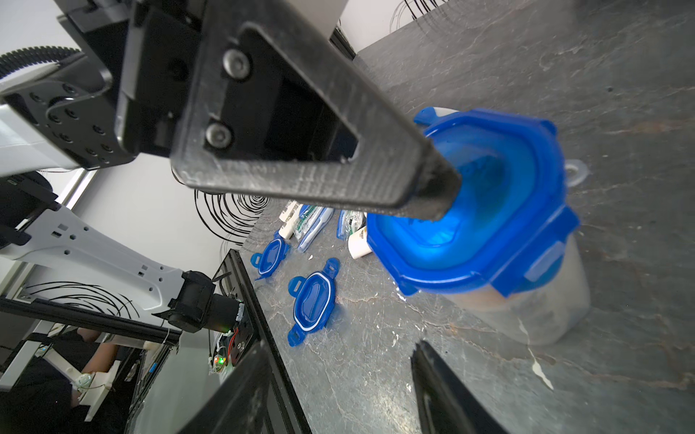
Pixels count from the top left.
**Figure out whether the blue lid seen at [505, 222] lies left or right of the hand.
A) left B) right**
B

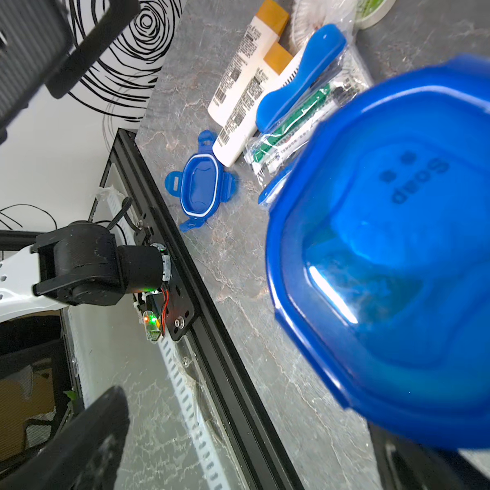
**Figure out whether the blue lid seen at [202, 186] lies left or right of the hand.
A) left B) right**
A

